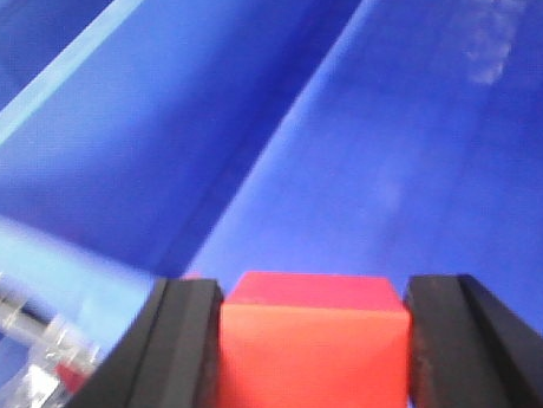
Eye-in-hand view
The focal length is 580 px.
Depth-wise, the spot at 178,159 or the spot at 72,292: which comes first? The spot at 72,292.
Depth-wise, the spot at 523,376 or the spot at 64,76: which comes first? The spot at 523,376.
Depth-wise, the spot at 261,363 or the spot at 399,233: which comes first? The spot at 261,363.
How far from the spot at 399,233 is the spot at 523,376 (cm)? Roughly 34.7 centimeters.
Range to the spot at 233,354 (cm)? Roughly 10.4 centimeters.
